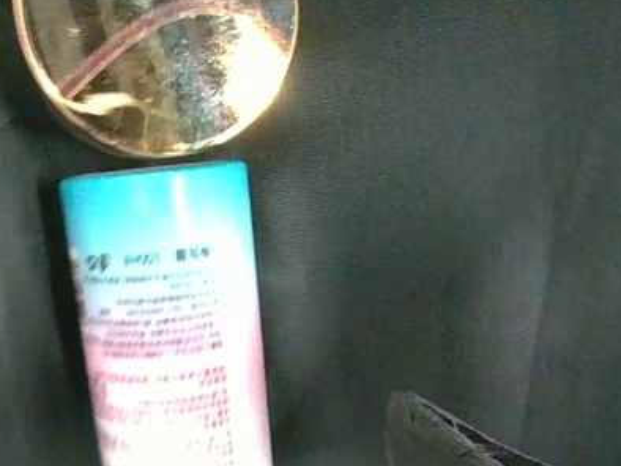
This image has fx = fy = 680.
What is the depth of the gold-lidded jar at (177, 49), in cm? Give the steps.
True size ~ 5.4 cm
Edge pixels: (21, 49), (293, 49)
Apparent size = 293 - 21 = 272 px
Depth = focal length * true size / apparent size = 680 * 5.4 / 272 = 13.5 cm
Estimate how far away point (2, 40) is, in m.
0.15
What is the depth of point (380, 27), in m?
0.17
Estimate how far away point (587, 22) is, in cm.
17.0
